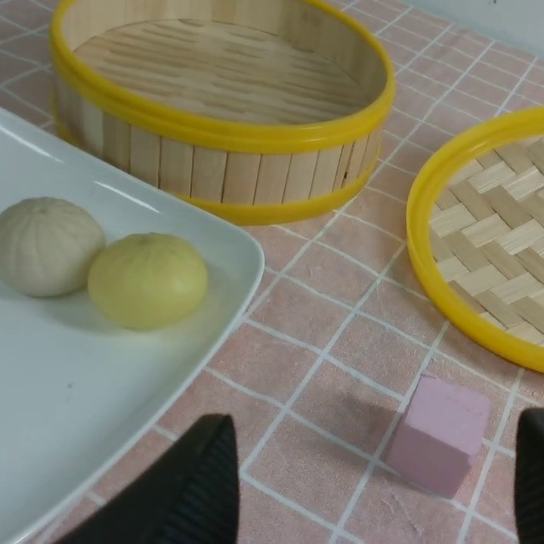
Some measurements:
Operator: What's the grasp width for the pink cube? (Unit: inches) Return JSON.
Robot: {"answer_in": 1.4}
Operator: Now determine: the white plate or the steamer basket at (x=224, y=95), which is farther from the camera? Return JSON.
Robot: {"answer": "steamer basket"}
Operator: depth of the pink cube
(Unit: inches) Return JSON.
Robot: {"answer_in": 11.7}
